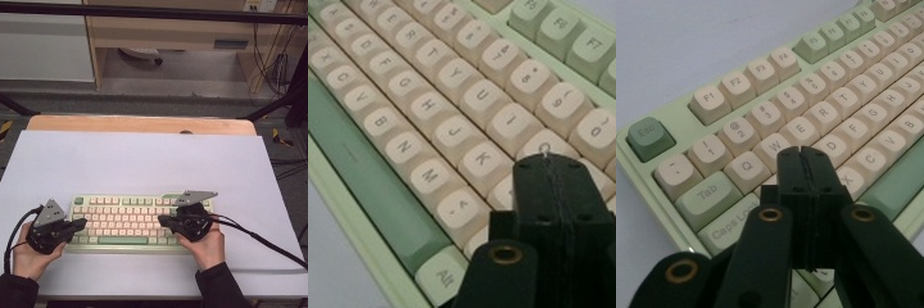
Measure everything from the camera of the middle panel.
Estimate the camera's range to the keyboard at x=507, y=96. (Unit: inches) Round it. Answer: Approx. 7 inches.
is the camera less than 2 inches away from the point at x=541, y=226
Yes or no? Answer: No.
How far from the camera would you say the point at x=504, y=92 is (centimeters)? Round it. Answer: Approx. 17 centimeters.
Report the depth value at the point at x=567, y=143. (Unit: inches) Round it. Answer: Approx. 6 inches.
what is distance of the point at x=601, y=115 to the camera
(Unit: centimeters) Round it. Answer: Approx. 14 centimeters.
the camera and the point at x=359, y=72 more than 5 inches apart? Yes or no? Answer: Yes.
